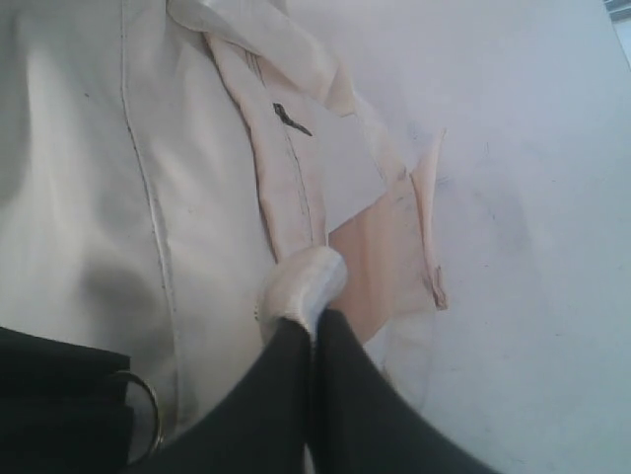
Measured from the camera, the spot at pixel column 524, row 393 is 35.4 cm away.
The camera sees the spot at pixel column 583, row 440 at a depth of 34.2 cm.
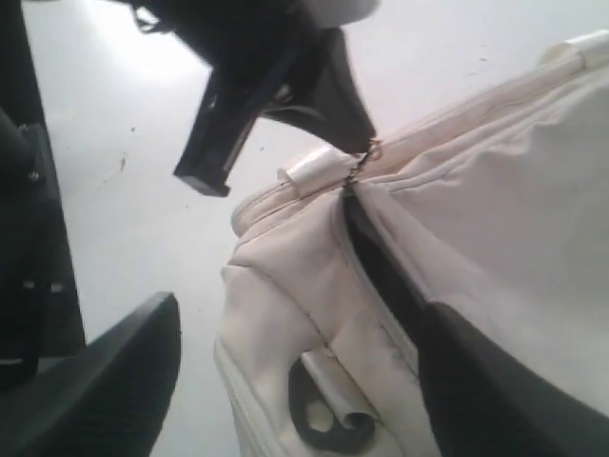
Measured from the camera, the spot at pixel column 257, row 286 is 26.7 cm away.
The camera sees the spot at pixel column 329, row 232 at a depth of 27.6 cm.
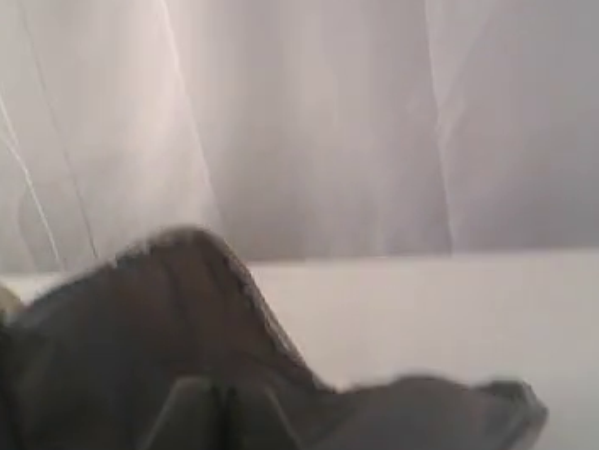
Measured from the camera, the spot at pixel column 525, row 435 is 42.3 cm away.
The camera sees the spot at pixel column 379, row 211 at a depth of 91.3 cm.
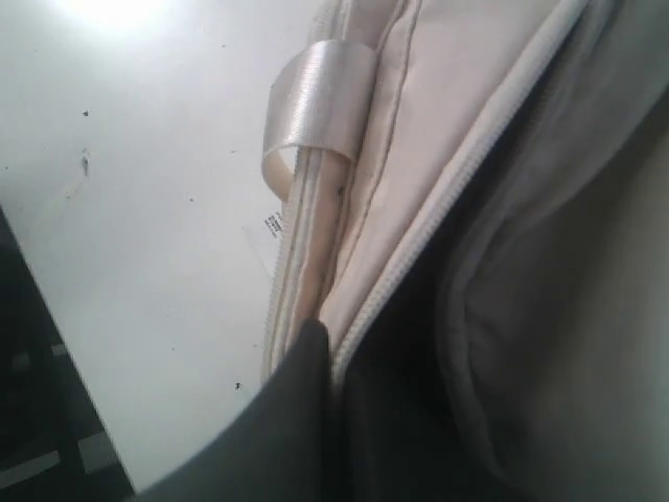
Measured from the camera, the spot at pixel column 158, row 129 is 37.8 cm away.
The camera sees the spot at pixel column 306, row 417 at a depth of 7.9 cm.
